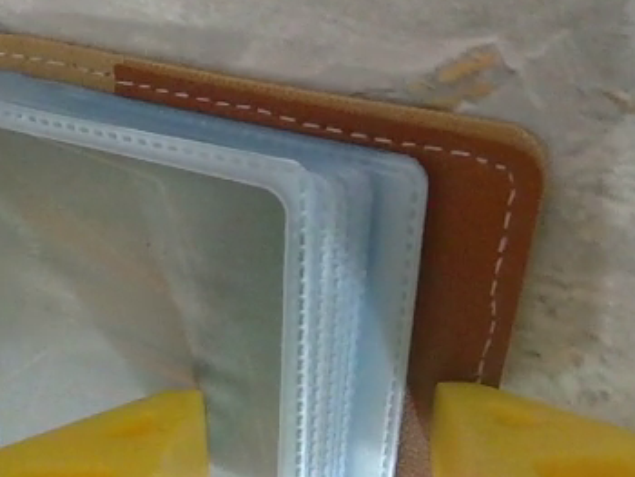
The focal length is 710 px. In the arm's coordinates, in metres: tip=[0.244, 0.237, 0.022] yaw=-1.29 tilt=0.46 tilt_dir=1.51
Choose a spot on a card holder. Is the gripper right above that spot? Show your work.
Card holder: pixel (467, 205)
Where the gripper would land: (322, 419)
Gap right in the picture ≈ 0.017 m
Gap up in the picture ≈ 0.029 m
Picture right, in the arm's axes = (cos(yaw), sin(yaw)) = (cos(-1.29), sin(-1.29)) = (0.277, -0.961)
Picture up, in the arm's axes = (-sin(yaw), cos(yaw)) = (0.961, 0.277)
Move = gap right · picture right + gap up · picture up = 0.017 · (0.277, -0.961) + 0.029 · (0.961, 0.277) = (0.033, -0.008) m
Target = tip + move = (0.244, 0.237) + (0.033, -0.008) = (0.277, 0.229) m
Distance to move = √(0.033² + (-0.008)²) = 0.034 m
Lined up (within 0.02 m)? 0.034 ≥ 0.02, so no
